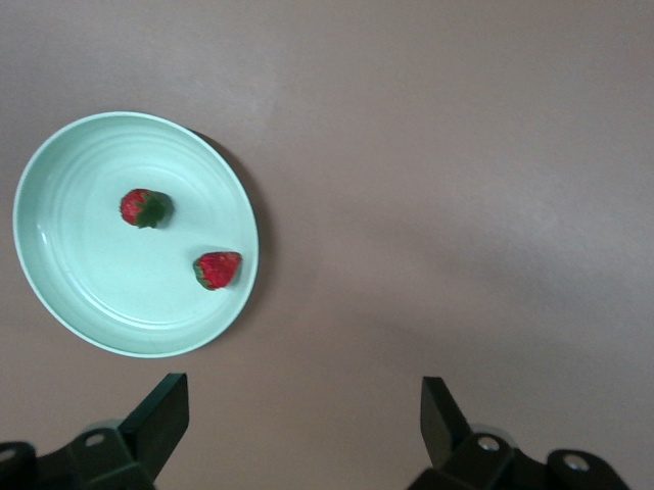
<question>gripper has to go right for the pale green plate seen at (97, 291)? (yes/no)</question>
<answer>No</answer>
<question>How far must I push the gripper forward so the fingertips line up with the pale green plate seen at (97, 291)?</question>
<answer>Approx. 0.180 m</answer>
